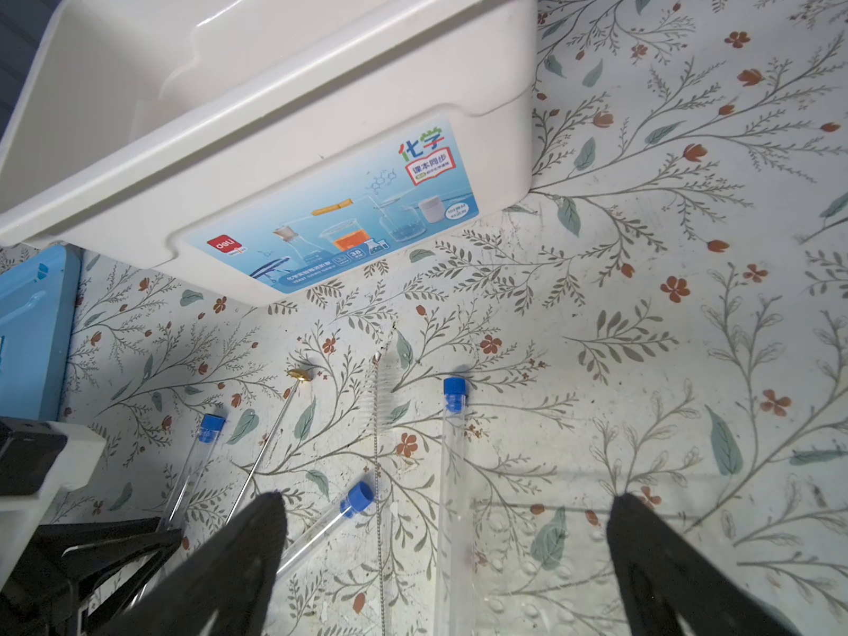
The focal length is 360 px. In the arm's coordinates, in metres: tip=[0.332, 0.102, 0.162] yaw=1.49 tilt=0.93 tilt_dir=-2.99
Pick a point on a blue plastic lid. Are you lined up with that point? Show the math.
Blue plastic lid: pixel (358, 500)
Spot straight below the gripper: (512, 495)
Error right in the image ≈ -0.102 m
Error up in the image ≈ -0.002 m
Image right, in the arm's axes = (cos(yaw), sin(yaw)) = (cos(1.49), sin(1.49)) = (0.081, 0.997)
Image up, in the arm's axes = (-sin(yaw), cos(yaw)) = (-0.997, 0.081)
Move = error right · image right + error up · image up = -0.102 · (0.081, 0.997) + (-0.002) · (-0.997, 0.081) = (-0.006, -0.102) m
Target = tip + move = (0.332, 0.102) + (-0.006, -0.102) = (0.326, 0.000) m
Distance to move = √((-0.006)² + (-0.102)²) = 0.102 m
Lined up (within 0.02 m)? 0.102 ≥ 0.02, so no
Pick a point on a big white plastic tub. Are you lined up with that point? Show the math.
Big white plastic tub: pixel (202, 120)
Spot straight below the gripper: (512, 495)
Error right in the image ≈ -0.099 m
Error up in the image ≈ 0.139 m
Image right, in the arm's axes = (cos(yaw), sin(yaw)) = (cos(1.49), sin(1.49)) = (0.081, 0.997)
Image up, in the arm's axes = (-sin(yaw), cos(yaw)) = (-0.997, 0.081)
Move = error right · image right + error up · image up = -0.099 · (0.081, 0.997) + 0.139 · (-0.997, 0.081) = (-0.147, -0.087) m
Target = tip + move = (0.332, 0.102) + (-0.147, -0.087) = (0.185, 0.015) m
Distance to move = √((-0.147)² + (-0.087)²) = 0.171 m
Lined up (within 0.02 m)? 0.171 ≥ 0.02, so no
